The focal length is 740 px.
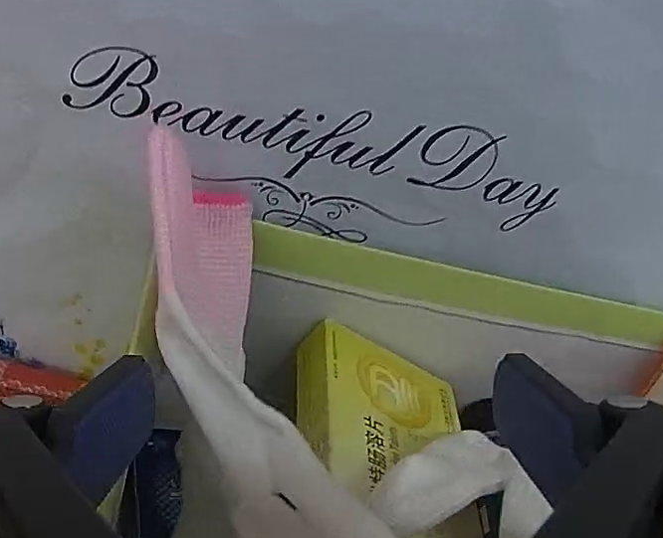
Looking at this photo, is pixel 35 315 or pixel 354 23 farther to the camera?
pixel 35 315

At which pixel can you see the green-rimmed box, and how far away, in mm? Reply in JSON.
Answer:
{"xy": [535, 282], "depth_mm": 285}

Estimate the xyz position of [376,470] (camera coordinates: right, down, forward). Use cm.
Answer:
(1.5, 6.7, 23.7)

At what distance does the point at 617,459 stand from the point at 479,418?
0.233 m

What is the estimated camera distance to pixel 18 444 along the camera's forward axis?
8.7cm

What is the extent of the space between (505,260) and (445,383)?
0.204ft

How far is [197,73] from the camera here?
0.225m

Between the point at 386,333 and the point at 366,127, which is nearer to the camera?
the point at 366,127

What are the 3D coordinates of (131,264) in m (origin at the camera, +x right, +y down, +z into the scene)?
(-0.075, -0.001, 0.274)

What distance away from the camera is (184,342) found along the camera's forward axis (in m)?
0.186

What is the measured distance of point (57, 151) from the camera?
24.0 cm

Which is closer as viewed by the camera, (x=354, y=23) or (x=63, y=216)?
(x=354, y=23)

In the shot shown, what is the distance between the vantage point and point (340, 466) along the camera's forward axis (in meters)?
0.229

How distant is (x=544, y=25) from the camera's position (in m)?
0.222

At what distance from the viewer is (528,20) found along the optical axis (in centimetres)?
22.0

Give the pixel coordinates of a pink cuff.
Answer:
(203, 298)

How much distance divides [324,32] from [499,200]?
89mm

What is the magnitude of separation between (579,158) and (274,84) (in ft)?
0.366

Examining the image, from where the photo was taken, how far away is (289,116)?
237 mm
